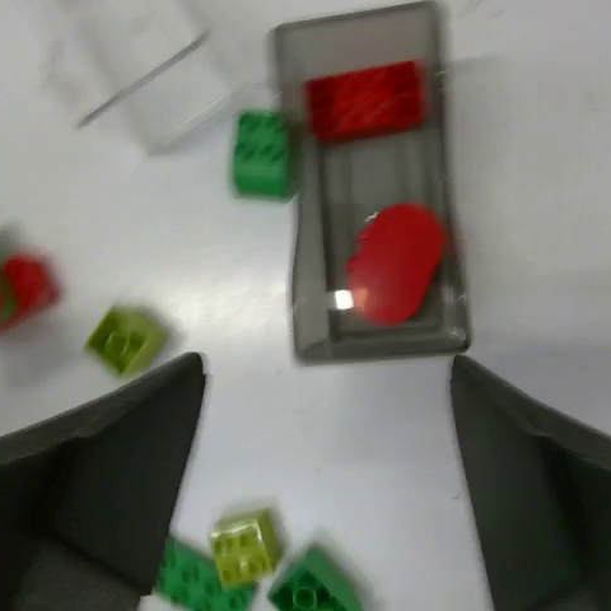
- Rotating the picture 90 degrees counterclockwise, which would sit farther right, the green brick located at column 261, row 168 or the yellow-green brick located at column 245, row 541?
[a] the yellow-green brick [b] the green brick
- [a]
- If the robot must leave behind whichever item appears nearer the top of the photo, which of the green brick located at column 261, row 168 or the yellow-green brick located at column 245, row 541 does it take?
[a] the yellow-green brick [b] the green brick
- [a]
